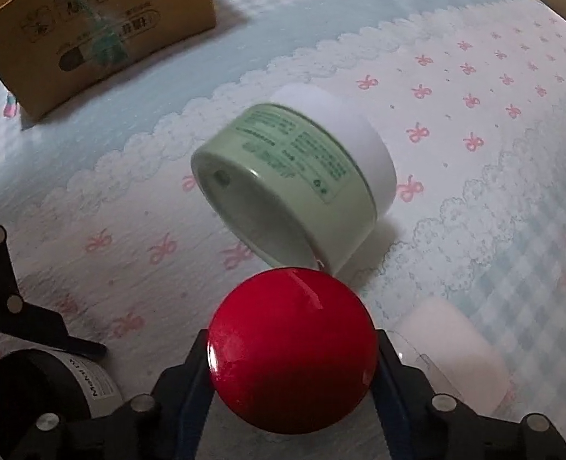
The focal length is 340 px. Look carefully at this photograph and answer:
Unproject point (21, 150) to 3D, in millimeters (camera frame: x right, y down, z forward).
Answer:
(-186, -60, 180)

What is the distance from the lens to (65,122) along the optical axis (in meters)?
0.191

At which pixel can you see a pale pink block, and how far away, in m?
(453, 355), 0.117 m

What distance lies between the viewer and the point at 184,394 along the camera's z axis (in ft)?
0.255

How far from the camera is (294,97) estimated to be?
0.359 ft

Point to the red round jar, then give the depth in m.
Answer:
(292, 349), 0.086 m

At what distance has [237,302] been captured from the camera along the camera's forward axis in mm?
93

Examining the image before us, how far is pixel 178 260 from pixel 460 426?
12.9 cm

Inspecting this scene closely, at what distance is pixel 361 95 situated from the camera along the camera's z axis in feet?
0.642

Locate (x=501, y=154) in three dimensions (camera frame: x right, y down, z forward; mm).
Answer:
(140, -51, 180)

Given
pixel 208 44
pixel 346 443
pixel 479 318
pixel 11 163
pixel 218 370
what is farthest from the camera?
pixel 208 44

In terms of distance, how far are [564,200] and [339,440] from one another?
0.672 ft

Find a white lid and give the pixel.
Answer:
(357, 133)

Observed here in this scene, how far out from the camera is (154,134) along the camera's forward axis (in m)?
0.182

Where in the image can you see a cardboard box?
(98, 10)

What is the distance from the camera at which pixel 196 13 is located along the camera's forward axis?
21.7 centimetres

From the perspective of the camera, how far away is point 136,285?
0.142 metres

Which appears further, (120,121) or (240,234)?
(120,121)

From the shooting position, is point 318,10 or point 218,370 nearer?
point 218,370

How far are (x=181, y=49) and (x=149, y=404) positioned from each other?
238mm
